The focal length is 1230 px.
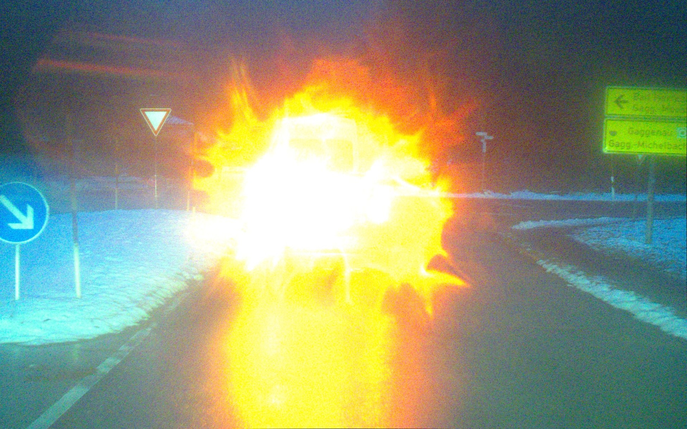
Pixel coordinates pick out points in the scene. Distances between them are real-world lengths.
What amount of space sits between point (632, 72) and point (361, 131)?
21.7ft

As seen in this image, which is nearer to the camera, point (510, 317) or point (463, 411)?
point (463, 411)

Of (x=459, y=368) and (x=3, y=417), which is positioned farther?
(x=459, y=368)

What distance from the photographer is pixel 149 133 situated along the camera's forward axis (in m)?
33.0

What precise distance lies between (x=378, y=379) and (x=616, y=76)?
1649 centimetres

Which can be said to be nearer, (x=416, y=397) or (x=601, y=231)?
(x=416, y=397)

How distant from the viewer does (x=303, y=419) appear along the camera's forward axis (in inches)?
303

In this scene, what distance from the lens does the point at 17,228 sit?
464 inches

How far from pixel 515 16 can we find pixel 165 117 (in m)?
36.8

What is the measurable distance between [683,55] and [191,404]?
722 inches

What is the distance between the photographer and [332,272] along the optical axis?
622 inches

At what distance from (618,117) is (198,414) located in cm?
1822

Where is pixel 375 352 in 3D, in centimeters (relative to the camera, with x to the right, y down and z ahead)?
(30, 123, 1066)

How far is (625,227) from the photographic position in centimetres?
2453

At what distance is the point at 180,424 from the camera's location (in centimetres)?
755

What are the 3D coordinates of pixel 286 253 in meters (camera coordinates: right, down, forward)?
(-0.70, 0.55, 15.76)

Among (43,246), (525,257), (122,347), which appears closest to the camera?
(122,347)

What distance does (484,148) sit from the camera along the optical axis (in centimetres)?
7046

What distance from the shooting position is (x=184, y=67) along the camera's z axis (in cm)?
3303

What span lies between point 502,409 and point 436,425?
29.0 inches

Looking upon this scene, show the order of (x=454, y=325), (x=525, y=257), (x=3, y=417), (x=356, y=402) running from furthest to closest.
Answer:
(x=525, y=257) → (x=454, y=325) → (x=356, y=402) → (x=3, y=417)

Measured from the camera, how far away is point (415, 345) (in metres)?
11.0

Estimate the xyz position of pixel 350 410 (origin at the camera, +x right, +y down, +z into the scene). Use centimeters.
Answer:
(6, 132, 810)
